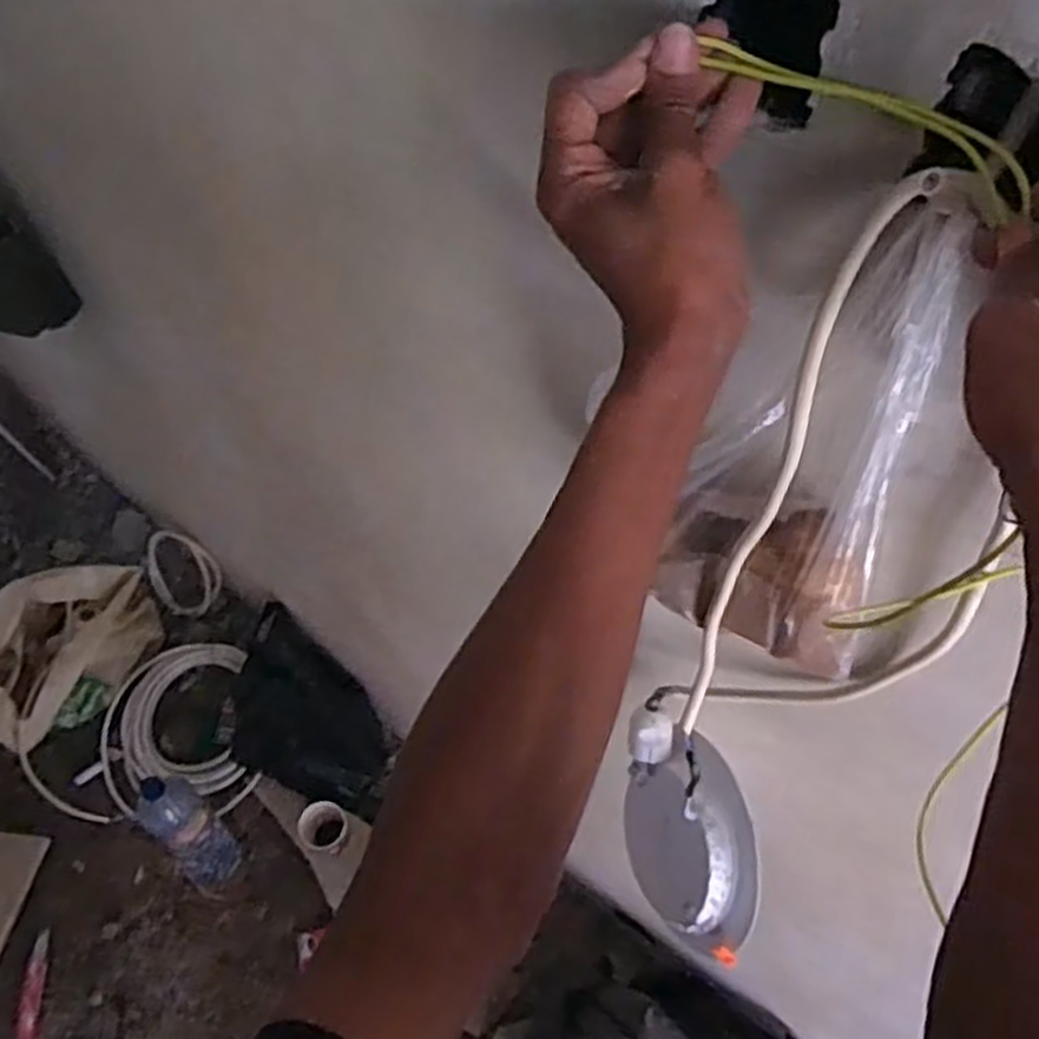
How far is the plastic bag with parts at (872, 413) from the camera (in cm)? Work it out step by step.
Endpoints: (975, 205), (671, 612)
True span: about 25.7 cm
Span in pixels = sqrt((975 - 671)^2 + (612 - 205)^2) = 508 px
Focal length: about 900 px
Depth = focal length * true span / span in pixels = 900 * 25.7 / 508 = 45.5 cm
